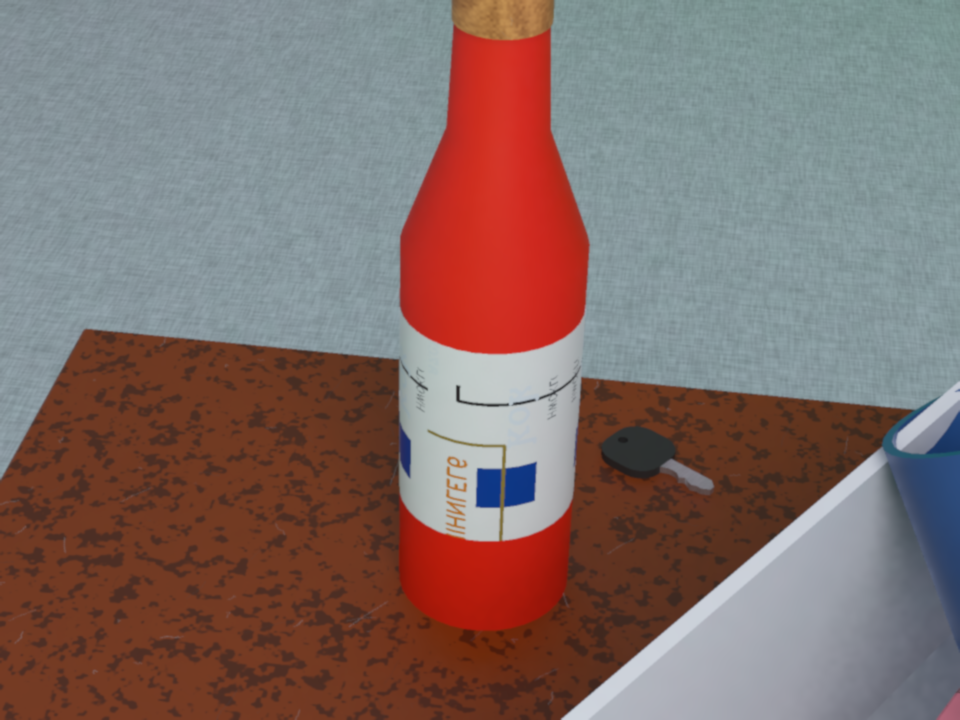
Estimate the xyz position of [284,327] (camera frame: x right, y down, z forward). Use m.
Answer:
(-0.228, -0.038, 2.235)

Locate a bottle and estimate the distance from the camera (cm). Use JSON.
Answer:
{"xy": [491, 336], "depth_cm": 58.8}

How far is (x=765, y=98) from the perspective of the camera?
275.6cm

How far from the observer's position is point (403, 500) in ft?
2.13

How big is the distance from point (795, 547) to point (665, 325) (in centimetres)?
175.1

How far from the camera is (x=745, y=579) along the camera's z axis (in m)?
0.50

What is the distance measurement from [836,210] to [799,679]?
199.1cm

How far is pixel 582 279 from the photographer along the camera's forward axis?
598 millimetres

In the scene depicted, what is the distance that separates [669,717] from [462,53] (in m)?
0.20

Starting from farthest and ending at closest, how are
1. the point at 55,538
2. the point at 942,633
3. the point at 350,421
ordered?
the point at 350,421 > the point at 55,538 > the point at 942,633

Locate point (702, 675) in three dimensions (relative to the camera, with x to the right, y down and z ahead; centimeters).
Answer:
(5.8, 8.3, 50.1)

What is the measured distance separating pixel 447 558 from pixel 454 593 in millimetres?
15

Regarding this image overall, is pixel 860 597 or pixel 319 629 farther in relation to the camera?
pixel 319 629

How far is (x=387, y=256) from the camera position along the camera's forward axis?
2371 millimetres

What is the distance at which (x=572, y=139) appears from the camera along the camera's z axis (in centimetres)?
263.7

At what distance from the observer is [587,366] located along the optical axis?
218.5cm

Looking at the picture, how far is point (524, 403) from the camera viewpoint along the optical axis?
60.5 cm

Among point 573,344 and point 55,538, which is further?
point 55,538
